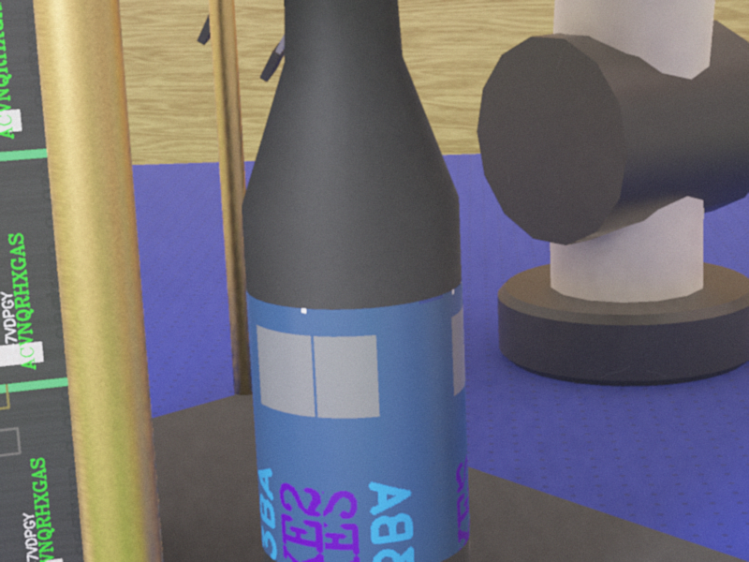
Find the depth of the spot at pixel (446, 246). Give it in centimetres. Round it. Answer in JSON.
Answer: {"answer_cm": 43}
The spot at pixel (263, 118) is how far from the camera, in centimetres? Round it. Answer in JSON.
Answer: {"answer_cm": 356}
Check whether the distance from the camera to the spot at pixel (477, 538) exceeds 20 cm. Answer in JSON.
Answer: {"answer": true}
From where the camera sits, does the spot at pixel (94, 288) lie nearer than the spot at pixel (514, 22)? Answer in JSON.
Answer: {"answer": true}
